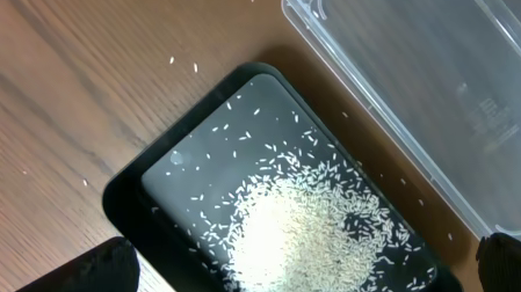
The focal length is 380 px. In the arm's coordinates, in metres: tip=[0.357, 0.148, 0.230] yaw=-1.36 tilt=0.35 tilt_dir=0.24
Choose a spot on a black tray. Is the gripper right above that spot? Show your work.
Black tray: at (145, 225)
Spot straight below the gripper: (305, 131)
Gap right in the image ≈ -0.144 m
Gap up in the image ≈ -0.088 m
Image right, in the arm's axes = (cos(yaw), sin(yaw)) = (cos(-1.36), sin(-1.36)) = (0.209, -0.978)
Image up, in the arm's axes = (-sin(yaw), cos(yaw)) = (0.978, 0.209)
Move = gap right · image right + gap up · image up = -0.144 · (0.209, -0.978) + (-0.088) · (0.978, 0.209) = (-0.116, 0.122) m
Target = tip + move = (0.357, 0.148) + (-0.116, 0.122) = (0.241, 0.270) m
Length of the move = √((-0.116)² + 0.122²) = 0.168 m
Lined up (within 0.02 m)? 0.168 ≥ 0.02, so no
